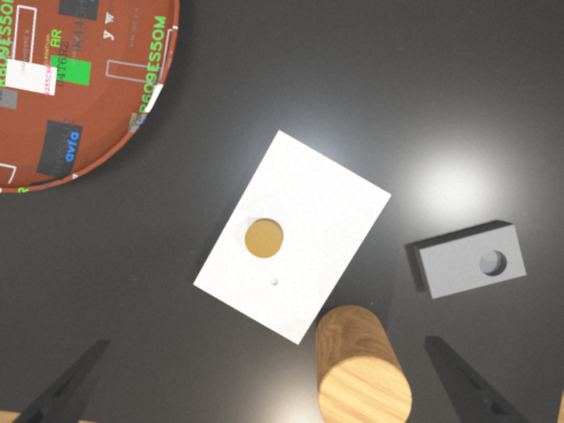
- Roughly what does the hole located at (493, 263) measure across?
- 2 centimeters.
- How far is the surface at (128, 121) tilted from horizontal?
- 22°.
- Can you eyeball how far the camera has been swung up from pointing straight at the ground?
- 8°.
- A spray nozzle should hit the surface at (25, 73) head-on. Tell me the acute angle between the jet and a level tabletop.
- 90°.
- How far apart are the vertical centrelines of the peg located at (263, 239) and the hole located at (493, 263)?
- 16 centimeters.
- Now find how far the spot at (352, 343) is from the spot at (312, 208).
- 10 centimeters.
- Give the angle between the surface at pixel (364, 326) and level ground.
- 90°.
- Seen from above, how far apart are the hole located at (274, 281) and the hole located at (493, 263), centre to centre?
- 16 centimeters.
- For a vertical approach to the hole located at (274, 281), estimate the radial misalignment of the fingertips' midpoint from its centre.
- 3 centimeters.
